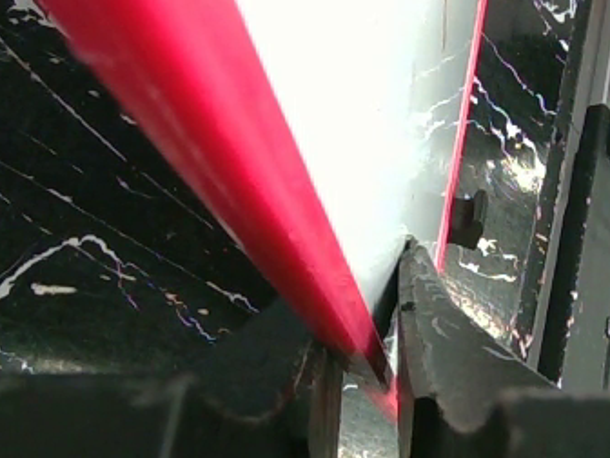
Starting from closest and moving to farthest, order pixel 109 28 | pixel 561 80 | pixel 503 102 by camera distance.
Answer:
pixel 109 28, pixel 503 102, pixel 561 80

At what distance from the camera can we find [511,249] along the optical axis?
33.1cm

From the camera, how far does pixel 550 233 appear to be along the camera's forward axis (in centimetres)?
36.1

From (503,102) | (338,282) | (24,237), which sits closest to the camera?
(338,282)

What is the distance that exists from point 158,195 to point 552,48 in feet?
0.844

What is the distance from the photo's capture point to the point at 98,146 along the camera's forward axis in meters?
0.202

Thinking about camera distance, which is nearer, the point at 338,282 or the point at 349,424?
the point at 338,282

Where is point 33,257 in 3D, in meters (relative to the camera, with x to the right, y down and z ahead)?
(-0.069, 0.007, 0.189)

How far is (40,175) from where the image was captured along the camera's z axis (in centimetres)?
19.1

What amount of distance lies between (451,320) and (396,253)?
0.030 metres

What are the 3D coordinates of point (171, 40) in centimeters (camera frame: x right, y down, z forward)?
(-0.8, -1.1, 4.2)

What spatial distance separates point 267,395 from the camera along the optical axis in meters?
0.076

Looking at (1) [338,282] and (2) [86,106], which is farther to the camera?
(2) [86,106]

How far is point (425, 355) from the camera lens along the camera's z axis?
90mm

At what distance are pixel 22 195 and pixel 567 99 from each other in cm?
29.9

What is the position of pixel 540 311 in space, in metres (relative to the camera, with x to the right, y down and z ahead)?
(0.118, 0.041, 0.349)

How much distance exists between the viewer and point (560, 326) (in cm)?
35.5

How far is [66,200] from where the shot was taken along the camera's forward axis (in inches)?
7.68

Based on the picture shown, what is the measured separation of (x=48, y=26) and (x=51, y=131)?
0.029m

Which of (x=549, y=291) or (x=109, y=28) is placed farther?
(x=549, y=291)

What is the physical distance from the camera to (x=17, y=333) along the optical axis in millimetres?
186

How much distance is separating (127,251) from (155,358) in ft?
0.103

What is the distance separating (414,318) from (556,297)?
11.14 inches
